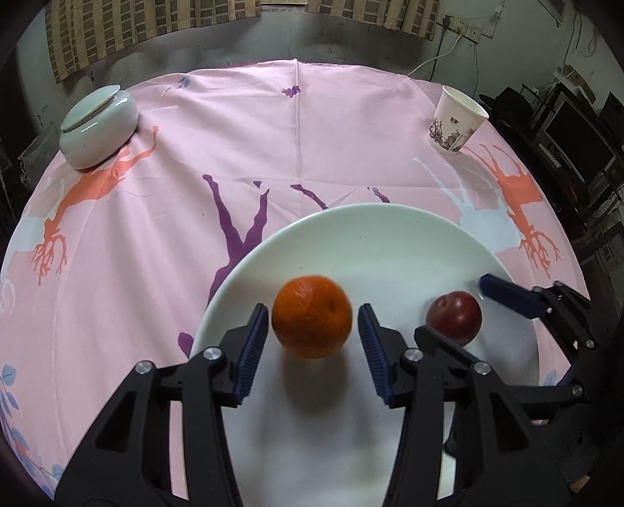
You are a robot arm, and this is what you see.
deeper object, the surface at [370, 80] vs the surface at [162, 115]:
surface at [370, 80]
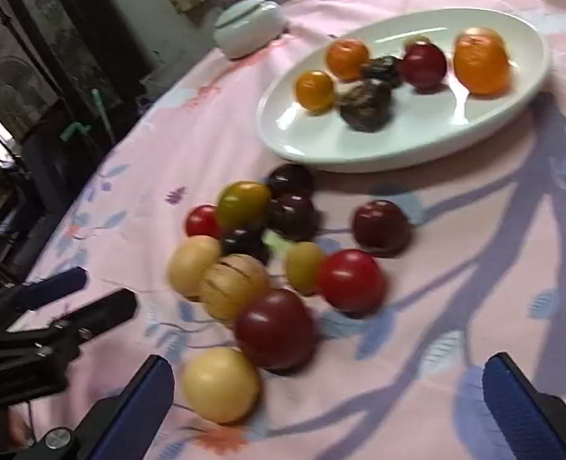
deeper object, the surface at [295, 166] vs the surface at [132, 110]:
surface at [132, 110]
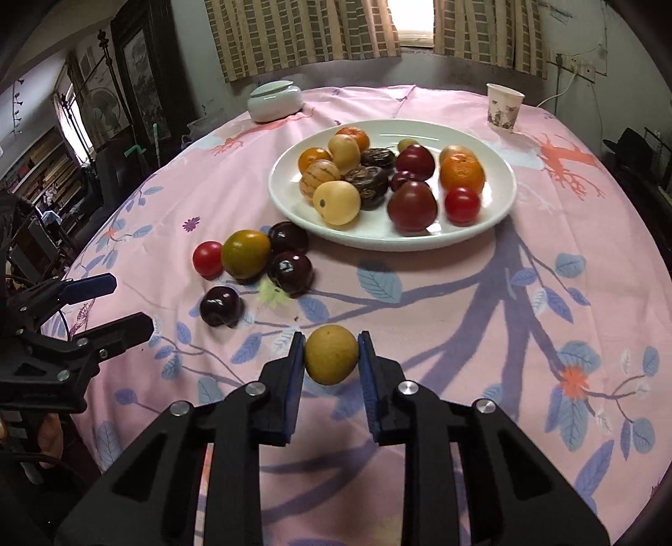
deeper object, the surface at [318, 423] vs the surface at [113, 253]:
surface at [113, 253]
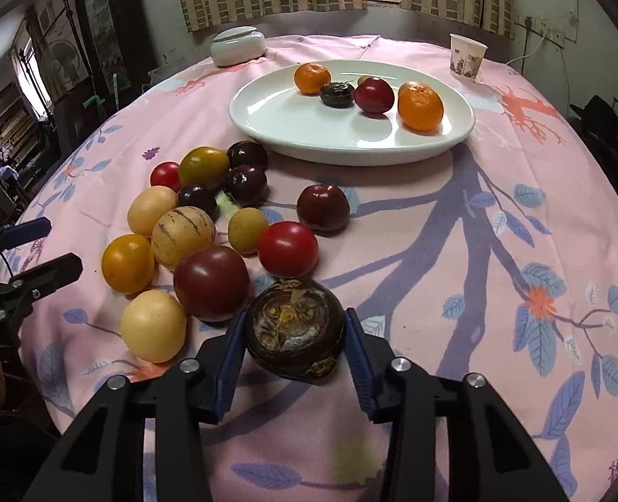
deeper object, the surface at [117, 263] vs the surface at [175, 402]:
surface at [117, 263]
